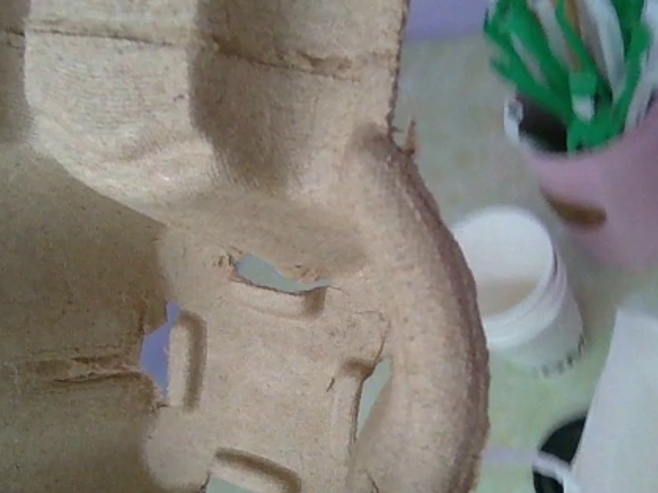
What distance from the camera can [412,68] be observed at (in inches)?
31.32

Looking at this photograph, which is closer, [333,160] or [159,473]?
[333,160]

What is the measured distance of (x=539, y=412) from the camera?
18.78 inches

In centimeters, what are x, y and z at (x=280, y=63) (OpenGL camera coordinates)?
(-0.6, 2.1, -7.3)

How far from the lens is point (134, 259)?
4.70 inches

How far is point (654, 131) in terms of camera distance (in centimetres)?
38.5

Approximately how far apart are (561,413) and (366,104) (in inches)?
18.11

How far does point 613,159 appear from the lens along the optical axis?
389 millimetres

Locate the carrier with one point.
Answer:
(162,233)

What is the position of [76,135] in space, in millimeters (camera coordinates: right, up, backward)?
(-31, 14, -79)

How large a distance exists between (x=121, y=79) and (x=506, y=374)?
1.601ft

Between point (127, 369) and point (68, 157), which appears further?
point (127, 369)

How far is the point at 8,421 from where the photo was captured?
108 mm

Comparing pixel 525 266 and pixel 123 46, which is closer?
pixel 123 46

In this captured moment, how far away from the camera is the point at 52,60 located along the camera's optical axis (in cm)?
7.8

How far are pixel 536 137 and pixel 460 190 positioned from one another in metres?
0.228

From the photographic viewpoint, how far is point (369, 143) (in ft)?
0.213

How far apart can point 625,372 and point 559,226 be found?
36.5 cm
